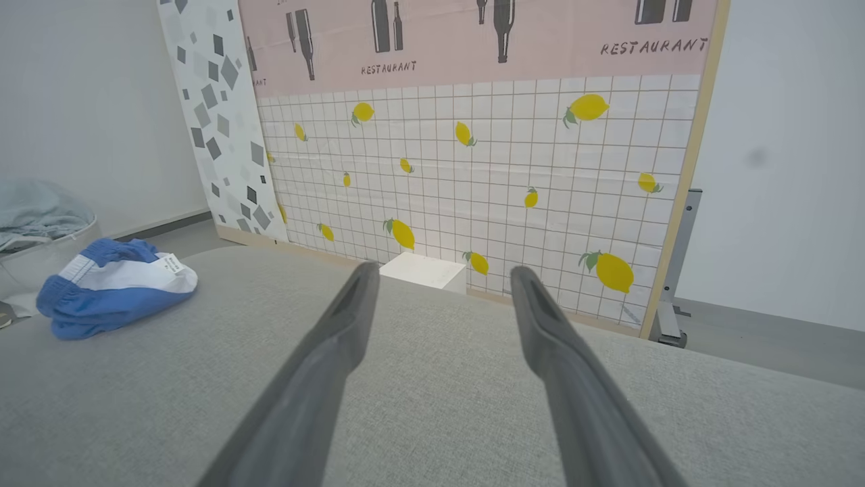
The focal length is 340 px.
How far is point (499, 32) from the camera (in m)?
0.713
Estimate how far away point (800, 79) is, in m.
0.619
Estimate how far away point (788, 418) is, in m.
0.226
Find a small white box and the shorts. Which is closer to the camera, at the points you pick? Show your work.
Small white box: at (422, 271), depth ≈ 93.3 cm
Shorts: at (111, 287), depth ≈ 34.9 cm
Compare the depths: 34.9 < 93.3
Answer: shorts
